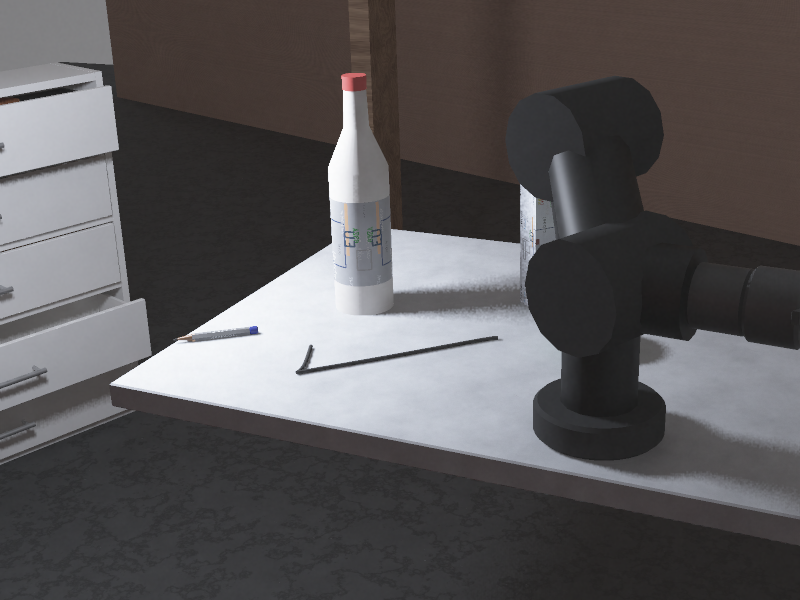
(1) How far does point [101, 110] lie from the point of view of this shot? Tell me briefly.
Solution: 2.37 m, roughly.
(2) The pencil seen at [219, 334] farther than point [621, 428] by? Tell me briefly.
Solution: Close to 0.32 m.
(3) Compute the norm of the vector from point [340, 281] to the pencil seen at [219, 334]. Tell me briefly.
Solution: They're about 0.17 m apart.
